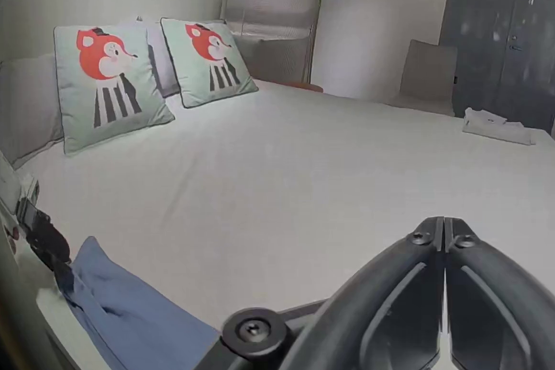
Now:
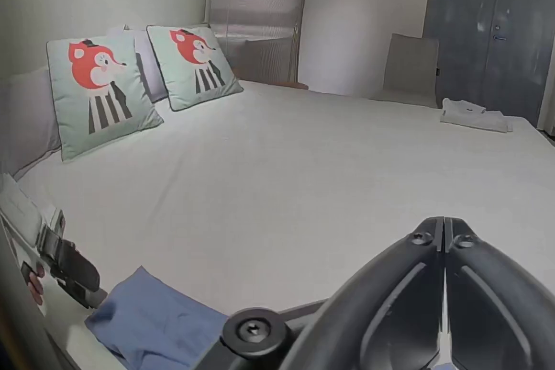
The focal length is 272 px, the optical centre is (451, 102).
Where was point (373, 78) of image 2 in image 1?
[388, 83]
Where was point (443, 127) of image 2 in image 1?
[464, 136]
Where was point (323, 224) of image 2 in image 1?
[352, 239]
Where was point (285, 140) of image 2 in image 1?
[305, 145]
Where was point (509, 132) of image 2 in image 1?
[532, 144]
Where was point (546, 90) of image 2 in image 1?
out of view
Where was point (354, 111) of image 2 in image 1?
[374, 117]
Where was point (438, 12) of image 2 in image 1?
[455, 19]
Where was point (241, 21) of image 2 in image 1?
[257, 19]
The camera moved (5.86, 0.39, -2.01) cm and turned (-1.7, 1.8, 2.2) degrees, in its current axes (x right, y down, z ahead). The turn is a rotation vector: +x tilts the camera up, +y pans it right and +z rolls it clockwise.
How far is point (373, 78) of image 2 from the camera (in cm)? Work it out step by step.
In image 1: (388, 83)
Lens distortion: small
Without the rotation = (388, 83) rotated by (1.7, -1.8, -2.2) degrees = (378, 77)
Shift in x = 378 - 373 = 5 px, too small to triangulate
Estimated depth: about 282.1 cm
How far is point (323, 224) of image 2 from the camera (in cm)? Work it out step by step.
In image 1: (352, 239)
Lens distortion: too large to triangulate
Estimated depth: about 41.1 cm
